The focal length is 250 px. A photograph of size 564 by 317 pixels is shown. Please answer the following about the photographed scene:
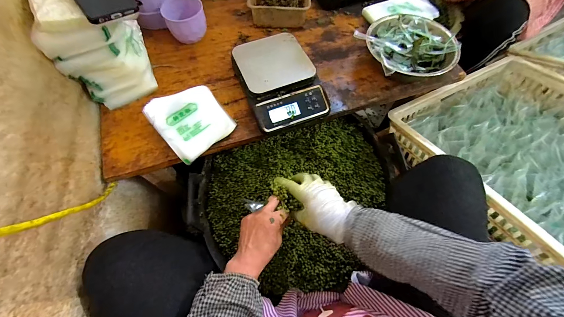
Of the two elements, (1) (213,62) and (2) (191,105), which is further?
(1) (213,62)

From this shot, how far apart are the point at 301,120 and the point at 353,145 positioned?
187 mm

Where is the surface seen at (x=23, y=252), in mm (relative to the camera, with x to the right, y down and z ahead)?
(-286, 104, 277)

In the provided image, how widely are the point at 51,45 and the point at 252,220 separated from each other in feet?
1.421

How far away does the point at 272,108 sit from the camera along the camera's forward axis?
1.631ft

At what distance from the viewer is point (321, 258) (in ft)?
1.744

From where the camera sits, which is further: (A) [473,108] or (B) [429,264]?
(A) [473,108]

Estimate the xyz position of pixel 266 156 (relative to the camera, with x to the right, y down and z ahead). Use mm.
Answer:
(-35, -4, 577)

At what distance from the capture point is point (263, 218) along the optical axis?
1.286 feet

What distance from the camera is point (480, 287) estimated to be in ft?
0.877

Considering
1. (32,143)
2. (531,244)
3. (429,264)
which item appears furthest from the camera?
(531,244)

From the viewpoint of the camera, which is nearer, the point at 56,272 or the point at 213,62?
the point at 56,272

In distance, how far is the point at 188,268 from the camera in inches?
14.84

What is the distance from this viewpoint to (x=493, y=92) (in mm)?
682

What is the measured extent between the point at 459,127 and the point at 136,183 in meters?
0.791

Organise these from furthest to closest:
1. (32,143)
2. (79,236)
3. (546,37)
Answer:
1. (546,37)
2. (79,236)
3. (32,143)

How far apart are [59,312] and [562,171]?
0.879 meters

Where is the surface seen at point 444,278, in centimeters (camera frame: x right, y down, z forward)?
(18.8, 13.9, 29.0)

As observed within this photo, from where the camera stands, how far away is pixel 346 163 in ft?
2.005

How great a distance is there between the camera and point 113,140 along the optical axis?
1.615ft

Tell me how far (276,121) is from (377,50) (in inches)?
10.28

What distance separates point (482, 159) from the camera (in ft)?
1.822

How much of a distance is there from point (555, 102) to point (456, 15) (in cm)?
39.9
